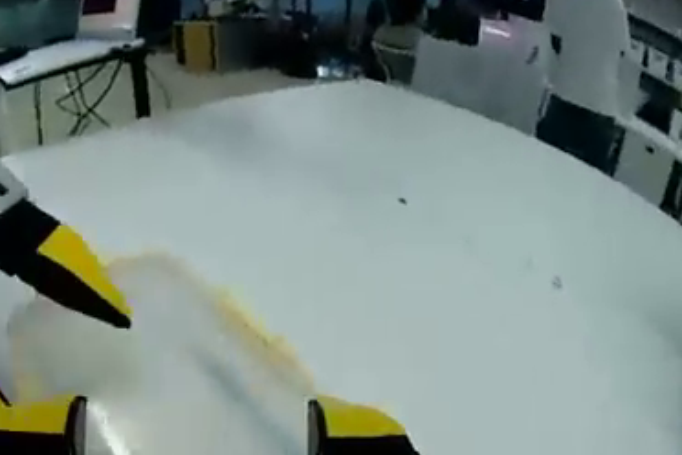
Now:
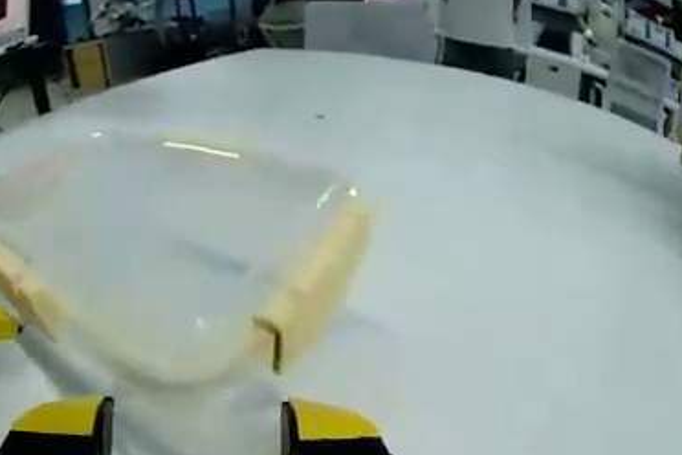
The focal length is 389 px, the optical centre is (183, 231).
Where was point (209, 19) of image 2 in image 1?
[324, 19]
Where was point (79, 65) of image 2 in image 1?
[188, 42]
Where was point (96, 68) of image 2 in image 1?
[204, 48]
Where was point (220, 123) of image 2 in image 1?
[305, 181]
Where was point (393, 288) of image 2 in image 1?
hidden
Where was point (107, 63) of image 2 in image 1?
[216, 45]
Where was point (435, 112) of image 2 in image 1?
[515, 210]
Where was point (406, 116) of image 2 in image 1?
[485, 211]
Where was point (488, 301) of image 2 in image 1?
out of view
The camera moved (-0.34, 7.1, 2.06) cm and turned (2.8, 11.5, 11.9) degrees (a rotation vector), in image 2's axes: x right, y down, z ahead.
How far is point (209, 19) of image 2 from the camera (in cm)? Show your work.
Same point in image 1: (324, 19)
Lens distortion: too large to triangulate
Depth by eye: about 453.6 cm
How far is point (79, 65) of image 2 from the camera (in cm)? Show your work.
Same point in image 1: (188, 42)
Lens distortion: too large to triangulate
Depth by eye: about 474.0 cm
